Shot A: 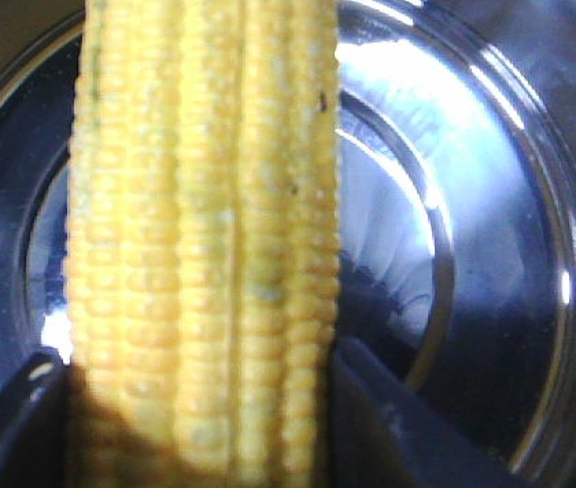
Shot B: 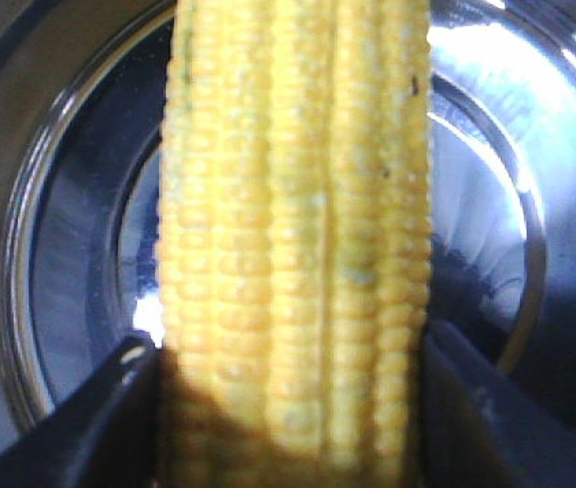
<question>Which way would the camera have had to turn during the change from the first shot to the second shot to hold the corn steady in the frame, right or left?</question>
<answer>right</answer>
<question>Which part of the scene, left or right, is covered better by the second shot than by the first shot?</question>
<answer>left</answer>
